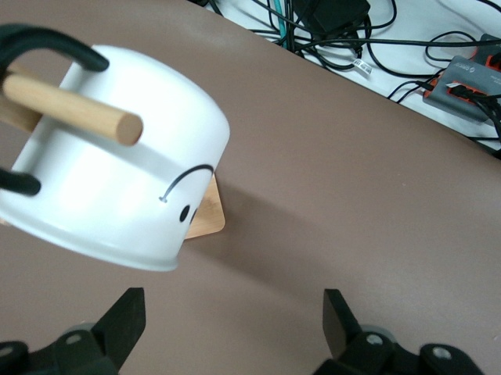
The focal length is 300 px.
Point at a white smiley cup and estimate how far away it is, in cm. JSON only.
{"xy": [113, 202], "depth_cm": 12.6}
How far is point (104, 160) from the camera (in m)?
0.123
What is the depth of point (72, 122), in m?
0.088
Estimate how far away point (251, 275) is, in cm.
40.4
